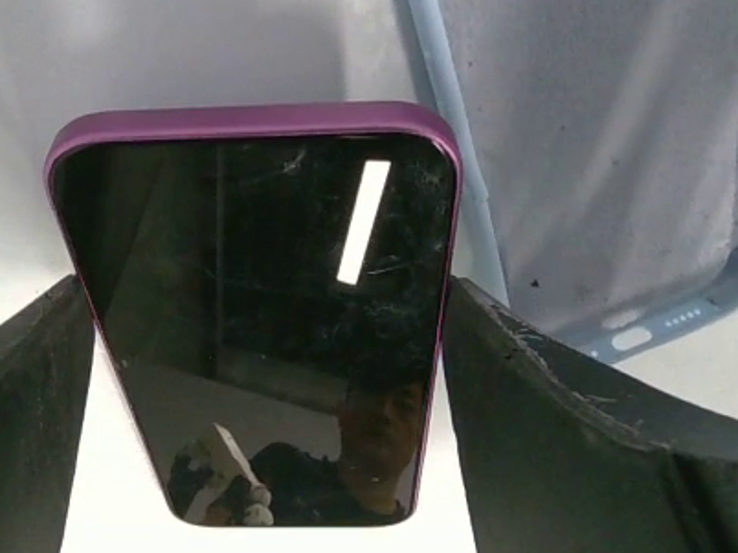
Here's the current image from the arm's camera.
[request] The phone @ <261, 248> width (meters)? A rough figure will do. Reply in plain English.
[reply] Approximately 0.07 metres.
